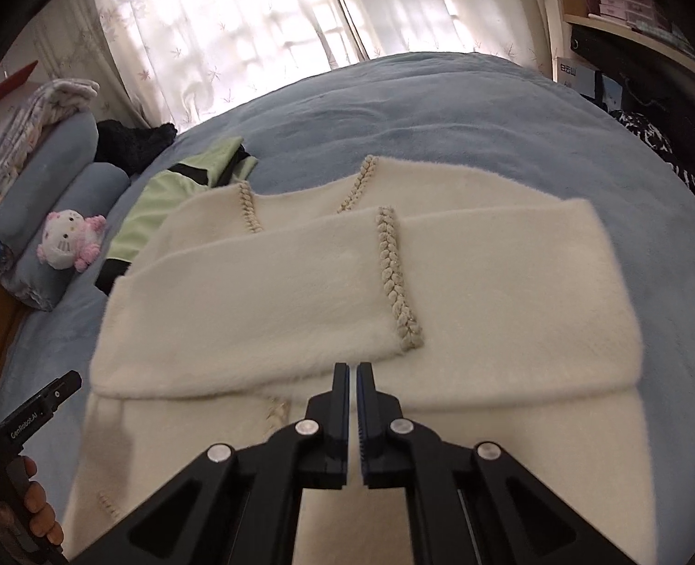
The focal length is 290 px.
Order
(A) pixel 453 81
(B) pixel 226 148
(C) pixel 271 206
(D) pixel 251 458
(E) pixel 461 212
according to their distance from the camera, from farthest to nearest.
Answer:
(A) pixel 453 81 → (B) pixel 226 148 → (C) pixel 271 206 → (E) pixel 461 212 → (D) pixel 251 458

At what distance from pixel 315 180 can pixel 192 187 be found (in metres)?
0.218

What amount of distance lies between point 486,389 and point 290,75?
1289 millimetres

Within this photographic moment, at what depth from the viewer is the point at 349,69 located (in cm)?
80.8

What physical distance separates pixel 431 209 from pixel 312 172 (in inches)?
7.60

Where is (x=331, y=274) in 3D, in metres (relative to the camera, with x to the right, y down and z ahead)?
(-0.013, -0.006, 0.228)

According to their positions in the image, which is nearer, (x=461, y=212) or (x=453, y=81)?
(x=461, y=212)

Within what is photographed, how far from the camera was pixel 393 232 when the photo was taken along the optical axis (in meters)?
0.229

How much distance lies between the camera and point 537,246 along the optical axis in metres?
0.193

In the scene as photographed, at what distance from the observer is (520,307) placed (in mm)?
167

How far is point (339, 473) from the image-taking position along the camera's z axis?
63 mm

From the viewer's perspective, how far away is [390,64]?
28.76 inches

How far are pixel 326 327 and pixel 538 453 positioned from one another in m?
0.165

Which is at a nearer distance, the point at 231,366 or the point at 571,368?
the point at 571,368

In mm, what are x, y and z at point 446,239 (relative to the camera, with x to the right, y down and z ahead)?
(82, -36, 225)

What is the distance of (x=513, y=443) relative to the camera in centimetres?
11.9

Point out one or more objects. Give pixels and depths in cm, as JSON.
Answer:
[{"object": "cardigan", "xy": [489, 302], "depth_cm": 17.8}]

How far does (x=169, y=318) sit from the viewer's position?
255mm
